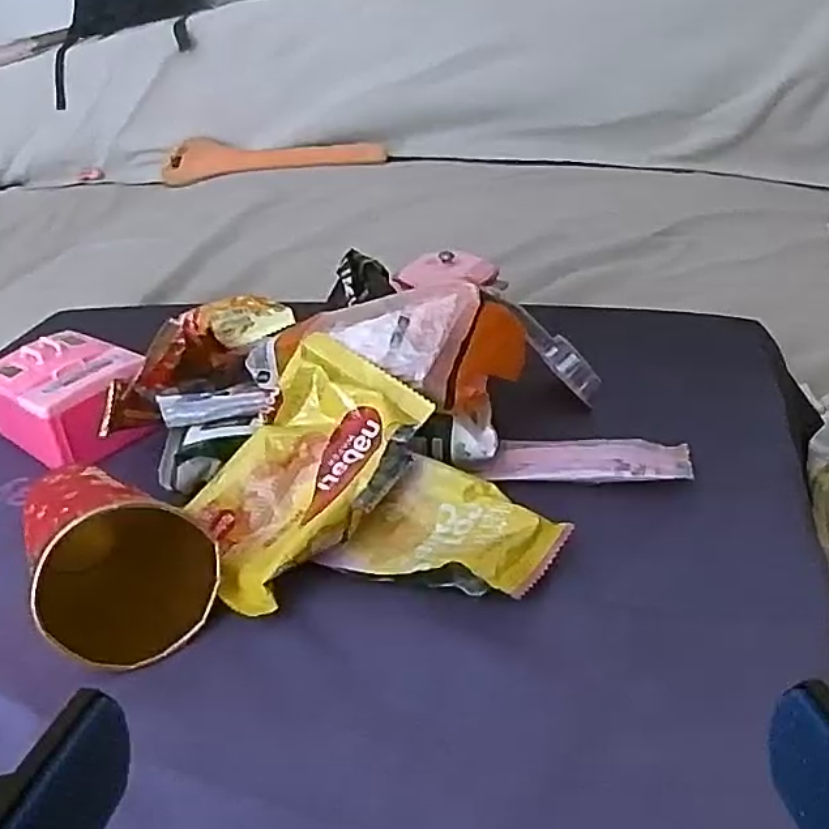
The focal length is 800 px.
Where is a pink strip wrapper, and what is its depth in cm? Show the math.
Position in the image: (592, 462)
Opposite edges: (491, 462), (691, 462)
Span in pixels = 691 - 491 = 200 px
Physical span ≈ 9.4 cm
Depth = focal length * physical span / span in pixels = 800 * 9.4 / 200 = 37.6 cm
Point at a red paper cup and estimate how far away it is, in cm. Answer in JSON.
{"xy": [119, 575], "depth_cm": 29.9}
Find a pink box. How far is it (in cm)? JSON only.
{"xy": [56, 396], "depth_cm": 40.1}
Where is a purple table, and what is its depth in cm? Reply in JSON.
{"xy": [401, 823], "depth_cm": 22.5}
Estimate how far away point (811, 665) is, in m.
0.259
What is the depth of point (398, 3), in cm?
101.7
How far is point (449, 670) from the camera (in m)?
0.277
